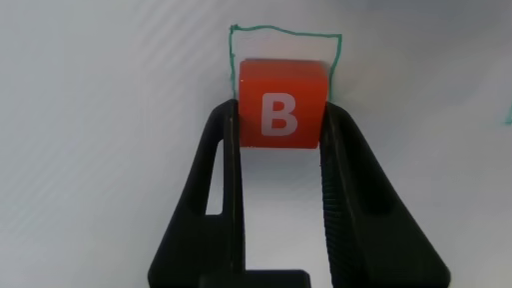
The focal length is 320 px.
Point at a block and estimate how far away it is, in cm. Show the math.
Position in the image: (282, 84)
Edges: (281, 147), (284, 60)
Span in pixels = √((284 - 281)² + (147 - 60)²) = 87 px
Real span ≈ 3.3 cm
Distance from the camera = focal length × real span / span in pixels = 320 × 3.3 / 87 = 12.1 cm
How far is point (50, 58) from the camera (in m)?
0.125
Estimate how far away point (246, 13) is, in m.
0.112
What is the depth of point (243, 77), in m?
0.113
